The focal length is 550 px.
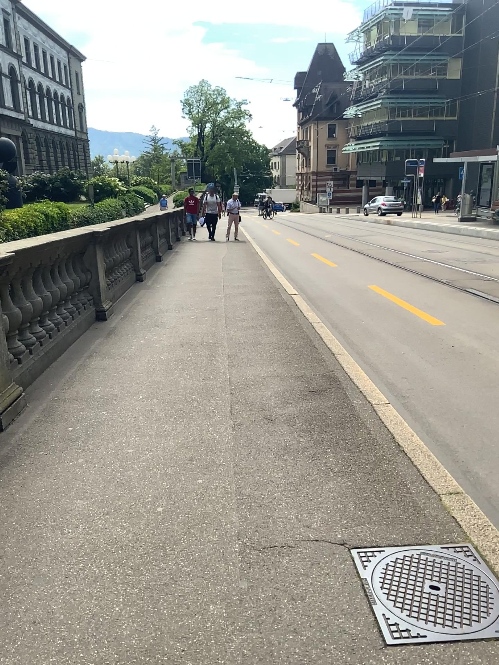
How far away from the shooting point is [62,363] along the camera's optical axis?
4.46m

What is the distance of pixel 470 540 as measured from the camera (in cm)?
238

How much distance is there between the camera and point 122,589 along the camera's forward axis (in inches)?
80.9

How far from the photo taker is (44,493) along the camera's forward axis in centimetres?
271

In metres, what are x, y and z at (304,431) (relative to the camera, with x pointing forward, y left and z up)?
(3.48, -0.35, -0.67)

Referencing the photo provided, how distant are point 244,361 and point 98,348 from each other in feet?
4.27

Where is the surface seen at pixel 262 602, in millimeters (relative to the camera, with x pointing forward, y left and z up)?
(2002, -51, -1005)

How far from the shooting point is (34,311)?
4.36 metres

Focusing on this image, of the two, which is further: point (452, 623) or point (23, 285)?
point (23, 285)

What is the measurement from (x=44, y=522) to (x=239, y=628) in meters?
1.07

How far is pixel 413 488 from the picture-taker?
9.24 ft

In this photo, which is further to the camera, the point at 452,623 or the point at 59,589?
the point at 59,589

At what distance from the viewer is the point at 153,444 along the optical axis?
10.7 feet

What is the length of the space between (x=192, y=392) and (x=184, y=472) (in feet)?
3.97

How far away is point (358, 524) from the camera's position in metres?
2.48

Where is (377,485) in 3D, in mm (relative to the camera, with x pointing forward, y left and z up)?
(2832, -658, -823)

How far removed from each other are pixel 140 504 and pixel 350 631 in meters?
1.16

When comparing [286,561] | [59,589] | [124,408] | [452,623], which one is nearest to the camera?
[452,623]

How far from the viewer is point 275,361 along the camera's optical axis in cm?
484

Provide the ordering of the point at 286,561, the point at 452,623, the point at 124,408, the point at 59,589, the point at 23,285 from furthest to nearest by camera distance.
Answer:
1. the point at 23,285
2. the point at 124,408
3. the point at 286,561
4. the point at 59,589
5. the point at 452,623

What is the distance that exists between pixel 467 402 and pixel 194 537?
8.73 feet

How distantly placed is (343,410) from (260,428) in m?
0.66
